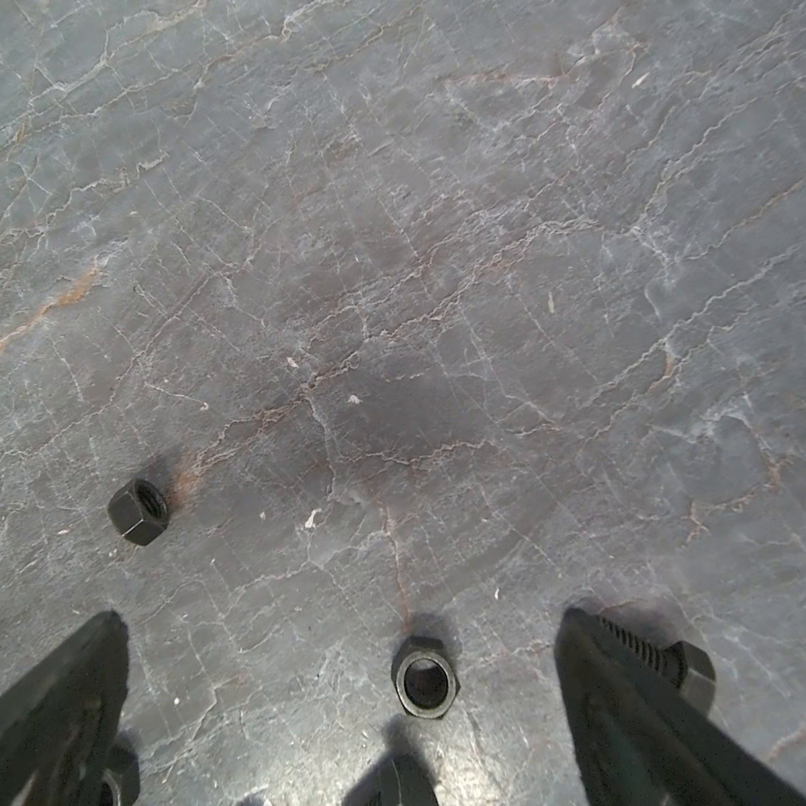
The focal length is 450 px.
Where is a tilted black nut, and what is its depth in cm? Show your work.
Location: (139, 512)
Endpoints: (118, 490), (161, 533)
Size in the image = sqrt((161 - 118)^2 + (533 - 490)^2) = 61 px
Real size: about 2.2 cm
Depth = focal length * real size / size in the image = 450 * 2.2 / 61 = 16.2 cm
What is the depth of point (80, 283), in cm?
20.8
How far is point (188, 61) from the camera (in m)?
0.221
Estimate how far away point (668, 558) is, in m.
0.159
